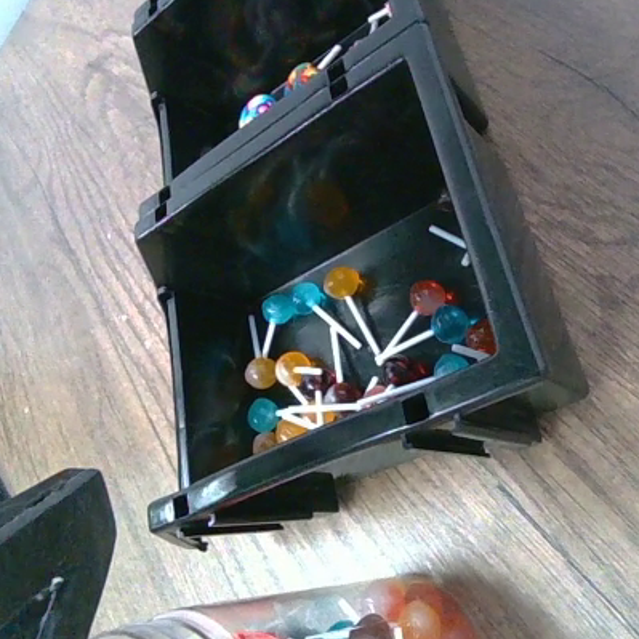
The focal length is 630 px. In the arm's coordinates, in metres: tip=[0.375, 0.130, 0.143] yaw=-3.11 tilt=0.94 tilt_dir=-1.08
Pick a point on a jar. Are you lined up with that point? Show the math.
Jar: at (402, 620)
Going straight down, the gripper lands at: (609, 517)
Gap right in the image ≈ -0.063 m
Gap up in the image ≈ -0.031 m
Image right, in the arm's axes = (cos(yaw), sin(yaw)) = (cos(-3.11), sin(-3.11)) = (-1.000, -0.032)
Image up, in the arm's axes = (-sin(yaw), cos(yaw)) = (0.032, -1.000)
Move = gap right × image right + gap up × image up = -0.063 × (-1.000, -0.032) + (-0.031) × (0.032, -1.000) = (0.062, 0.033) m
Target = tip + move = (0.375, 0.130) + (0.062, 0.033) = (0.437, 0.163) m
Length of the move = √(0.062² + 0.033²) = 0.070 m
Lined up (within 0.02 m)? 0.070 ≥ 0.02, so no
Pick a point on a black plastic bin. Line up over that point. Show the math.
Black plastic bin: at (343, 184)
Going straight down, the gripper lands at: (609, 517)
Gap right in the image ≈ -0.077 m
Gap up in the image ≈ 0.121 m
Image right, in the arm's axes = (cos(yaw), sin(yaw)) = (cos(-3.11), sin(-3.11)) = (-1.000, -0.032)
Image up, in the arm's axes = (-sin(yaw), cos(yaw)) = (0.032, -1.000)
Move = gap right × image right + gap up × image up = -0.077 × (-1.000, -0.032) + 0.121 × (0.032, -1.000) = (0.081, -0.119) m
Target = tip + move = (0.375, 0.130) + (0.081, -0.119) = (0.456, 0.011) m
Length of the move = √(0.081² + (-0.119)²) = 0.144 m
Lined up before moving (within 0.02 m)? 0.144 ≥ 0.02, so no
